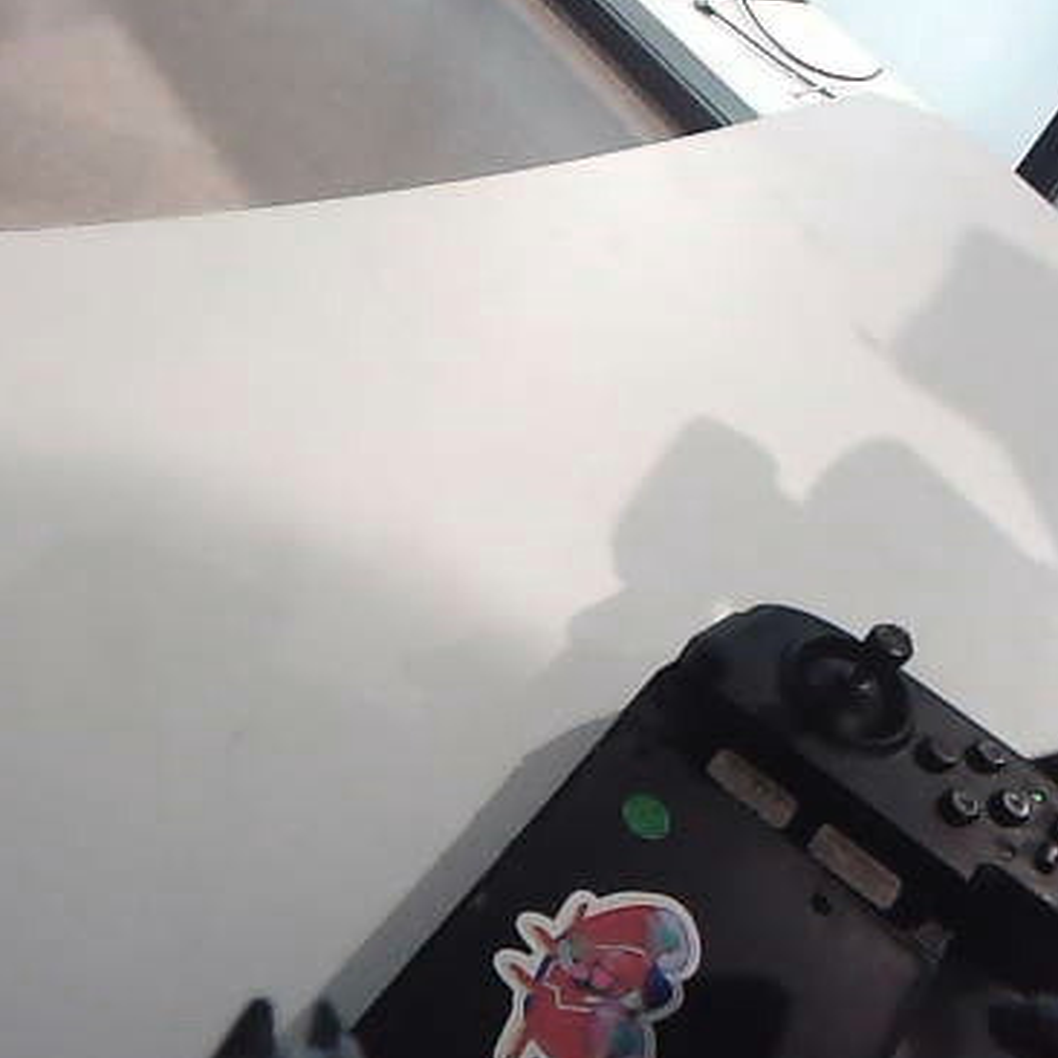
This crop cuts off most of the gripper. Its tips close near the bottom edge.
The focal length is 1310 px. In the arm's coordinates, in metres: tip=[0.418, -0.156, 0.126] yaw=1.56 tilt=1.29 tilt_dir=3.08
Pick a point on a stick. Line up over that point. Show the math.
Stick: pixel (874, 669)
Where the gripper would land: below the image
Gap right in the image ≈ 0.142 m
Gap up in the image ≈ 0.156 m
Image right, in the arm's axes = (cos(yaw), sin(yaw)) = (cos(1.56), sin(1.56)) = (0.011, 1.000)
Image up, in the arm's axes = (-sin(yaw), cos(yaw)) = (-1.000, 0.011)
Move = gap right * image right + gap up * image up = 0.142 * (0.011, 1.000) + 0.156 * (-1.000, 0.011) = (-0.154, 0.144) m
Goal = tip + move = (0.418, -0.156) + (-0.154, 0.144) = (0.264, -0.012) m
Length of the move = sqrt((-0.154)^2 + 0.144^2) = 0.211 m
Lined up before moving (within 0.02 m)? 0.211 >= 0.02, so no
